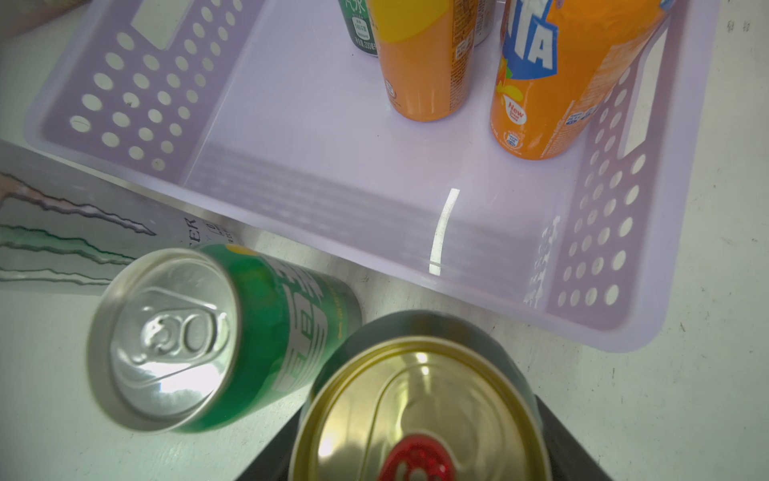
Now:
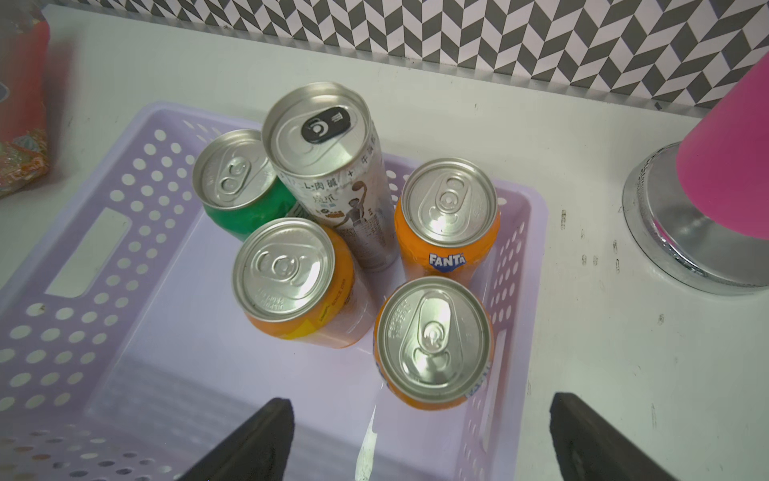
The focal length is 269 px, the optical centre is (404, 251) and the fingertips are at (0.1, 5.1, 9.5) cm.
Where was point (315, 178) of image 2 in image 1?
out of view
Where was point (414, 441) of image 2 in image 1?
[501, 200]
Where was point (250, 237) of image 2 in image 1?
out of view
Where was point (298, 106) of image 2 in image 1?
out of view
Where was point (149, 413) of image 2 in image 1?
[238, 191]
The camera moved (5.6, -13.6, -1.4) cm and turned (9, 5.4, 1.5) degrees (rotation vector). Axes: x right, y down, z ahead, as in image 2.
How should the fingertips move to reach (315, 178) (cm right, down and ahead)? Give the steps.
Same point in image 1: out of view, so can't triangulate
Estimated depth ≈ 12.7 cm
Right of the camera = (x - centre x) * depth / focal length = (315 - 404) * 12.7 / 269 = -4.2 cm
Down from the camera = (y - centre y) * depth / focal length = (178 - 251) * 12.7 / 269 = -3.4 cm
From the fingertips = (right, down, depth) - fingertips = (-4.2, -3.4, 12.7) - (0.1, 5.1, 9.5) = (-4.3, -8.5, 3.2) cm
If I closed now, would that point be between the fingertips? no
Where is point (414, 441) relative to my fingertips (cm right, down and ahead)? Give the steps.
Same point in image 1: (501, 200)
Lens distortion: small, but non-square pixels can throw off triangulation
Estimated depth ≈ 21.4 cm
Right of the camera ≈ 0.7 cm
Down from the camera ≈ 14.1 cm
From the fingertips = (right, down, depth) - fingertips = (0.7, 14.1, 21.4) - (0.1, 5.1, 9.5) = (0.6, 9.0, 11.9) cm
If I closed now, would that point be between the fingertips? no
